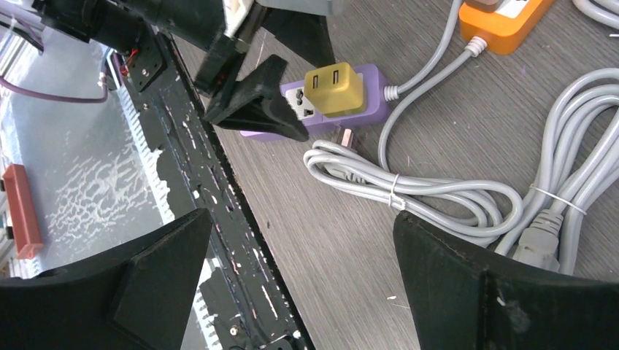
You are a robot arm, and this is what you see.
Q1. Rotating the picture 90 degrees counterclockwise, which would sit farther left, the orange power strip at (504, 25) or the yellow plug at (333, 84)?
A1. the orange power strip

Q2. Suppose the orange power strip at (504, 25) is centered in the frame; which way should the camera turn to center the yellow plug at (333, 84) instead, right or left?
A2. left

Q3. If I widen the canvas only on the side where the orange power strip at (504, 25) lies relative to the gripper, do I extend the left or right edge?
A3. right

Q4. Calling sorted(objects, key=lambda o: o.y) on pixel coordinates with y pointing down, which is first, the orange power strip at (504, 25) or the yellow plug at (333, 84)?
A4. the orange power strip

